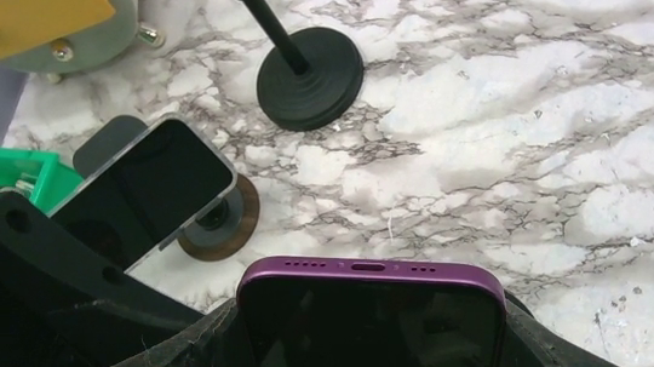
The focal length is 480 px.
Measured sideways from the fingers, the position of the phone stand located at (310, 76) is 7.1 cm left.
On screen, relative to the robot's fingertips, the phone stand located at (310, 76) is higher.
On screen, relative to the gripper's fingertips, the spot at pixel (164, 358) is lower.
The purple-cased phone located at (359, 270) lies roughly 3.5 cm from the fingertips.
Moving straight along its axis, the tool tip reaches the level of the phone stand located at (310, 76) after 34.4 cm.
